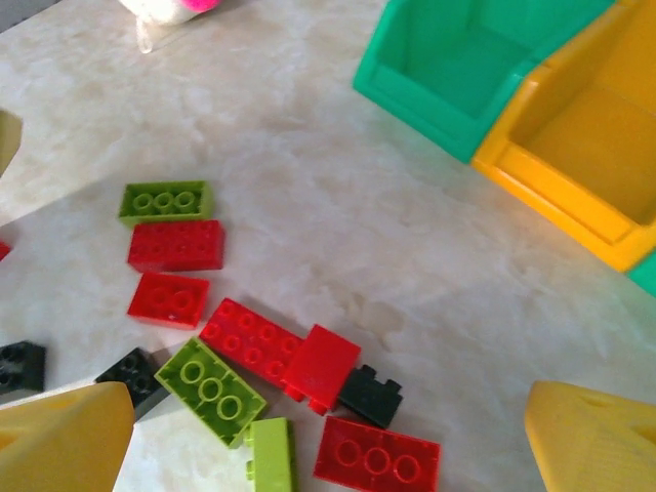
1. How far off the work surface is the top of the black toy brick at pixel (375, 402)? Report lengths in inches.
1.2
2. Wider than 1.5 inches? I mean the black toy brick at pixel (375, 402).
No.
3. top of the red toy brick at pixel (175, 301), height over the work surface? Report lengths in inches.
0.9
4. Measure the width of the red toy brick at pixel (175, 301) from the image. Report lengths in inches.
1.3
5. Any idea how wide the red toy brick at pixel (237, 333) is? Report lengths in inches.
1.2
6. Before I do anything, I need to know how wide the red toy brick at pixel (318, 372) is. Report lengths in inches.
1.2
